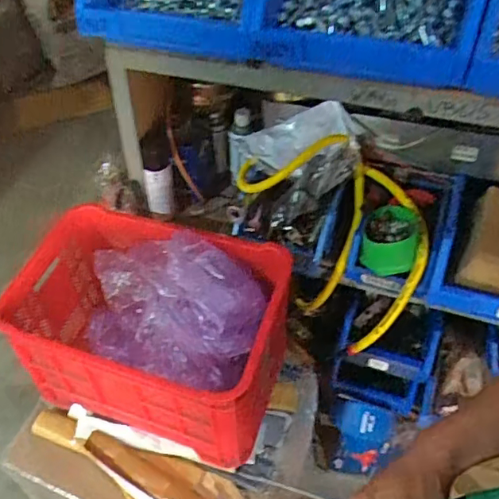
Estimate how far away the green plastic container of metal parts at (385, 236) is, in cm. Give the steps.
Edge pixels: (389, 204), (389, 276)
Actual size ≈ 14.2 cm
Apparent size = 276 − 204 = 72 px
Focal length ≈ 530 px
Distance = focal length × actual size / apparent size = 530 × 14.2 / 72 = 104.5 cm
